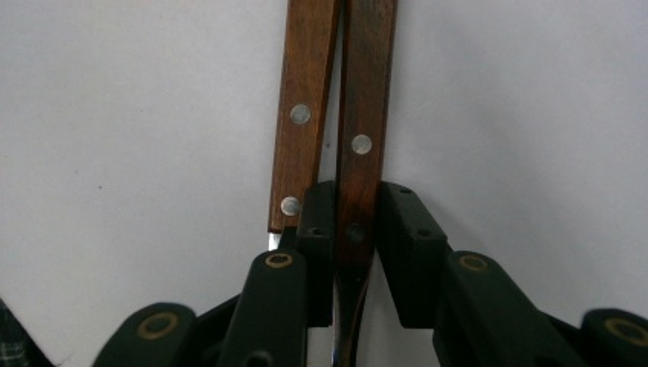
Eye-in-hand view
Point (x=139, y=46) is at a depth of 4.2 in.
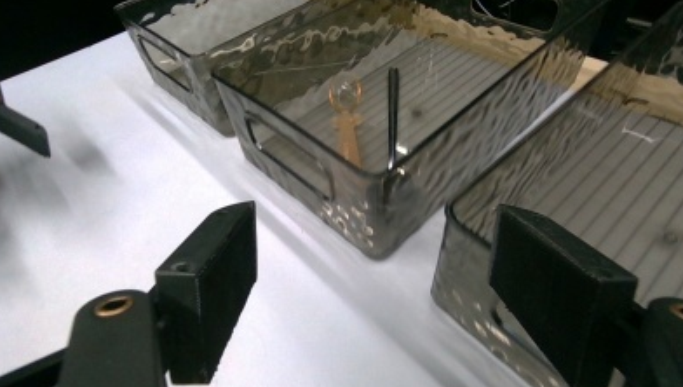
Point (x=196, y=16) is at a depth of 15.8 in.
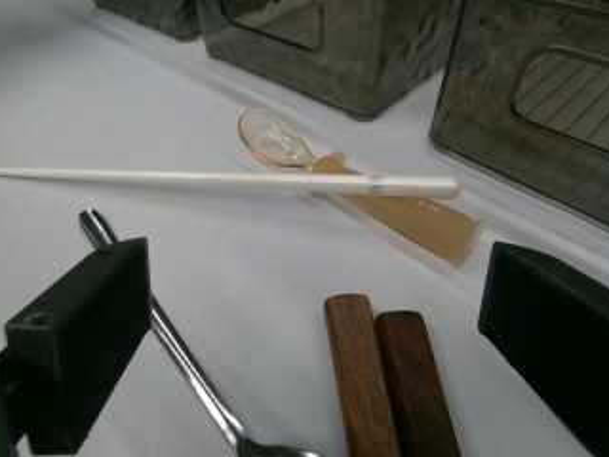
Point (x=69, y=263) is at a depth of 6.8 in.
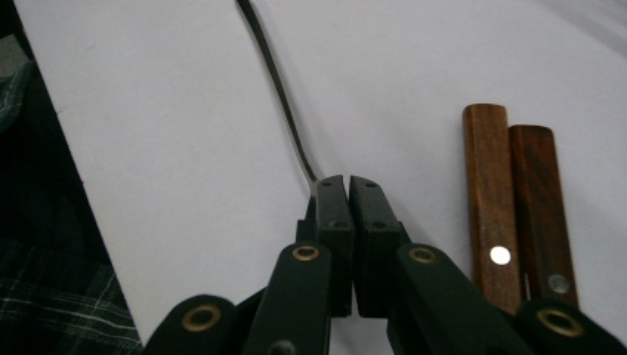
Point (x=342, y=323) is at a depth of 4.4 in.
